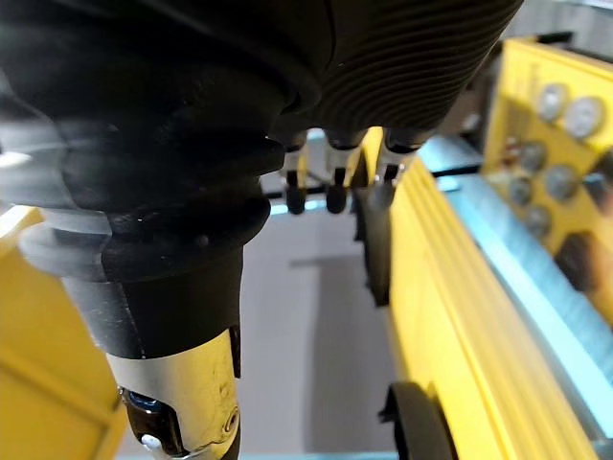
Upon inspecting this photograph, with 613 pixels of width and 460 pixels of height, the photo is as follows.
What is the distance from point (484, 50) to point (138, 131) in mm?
82

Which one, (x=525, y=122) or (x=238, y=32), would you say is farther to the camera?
(x=525, y=122)

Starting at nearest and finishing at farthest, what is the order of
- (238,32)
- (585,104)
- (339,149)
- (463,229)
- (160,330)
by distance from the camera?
1. (238,32)
2. (160,330)
3. (339,149)
4. (463,229)
5. (585,104)

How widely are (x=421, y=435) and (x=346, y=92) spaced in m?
0.37

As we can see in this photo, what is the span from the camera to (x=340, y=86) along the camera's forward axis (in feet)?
0.24

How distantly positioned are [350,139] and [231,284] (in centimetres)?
8.0

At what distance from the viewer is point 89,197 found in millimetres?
48

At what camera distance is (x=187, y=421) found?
0.282 feet

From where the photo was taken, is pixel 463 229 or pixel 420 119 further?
pixel 463 229

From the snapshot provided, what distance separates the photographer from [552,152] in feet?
2.33

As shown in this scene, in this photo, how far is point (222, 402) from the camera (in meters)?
0.09

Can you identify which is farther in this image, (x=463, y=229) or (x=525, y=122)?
(x=525, y=122)

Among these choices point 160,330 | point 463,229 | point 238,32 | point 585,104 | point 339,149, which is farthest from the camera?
point 585,104

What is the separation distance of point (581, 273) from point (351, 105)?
2.868ft

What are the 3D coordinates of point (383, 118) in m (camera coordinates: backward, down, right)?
(-0.090, -0.038, 0.026)

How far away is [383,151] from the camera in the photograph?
135mm

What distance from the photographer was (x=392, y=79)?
72 millimetres

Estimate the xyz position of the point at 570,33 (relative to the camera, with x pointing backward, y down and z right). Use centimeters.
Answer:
(-82.6, -60.7, 78.8)

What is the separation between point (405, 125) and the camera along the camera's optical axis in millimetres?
95

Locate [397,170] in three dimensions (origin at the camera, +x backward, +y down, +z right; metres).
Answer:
(-0.149, -0.036, 0.049)

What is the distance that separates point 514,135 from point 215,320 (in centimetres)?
104.9

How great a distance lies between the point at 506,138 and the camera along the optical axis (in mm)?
885

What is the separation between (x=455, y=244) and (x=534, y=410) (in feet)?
0.63
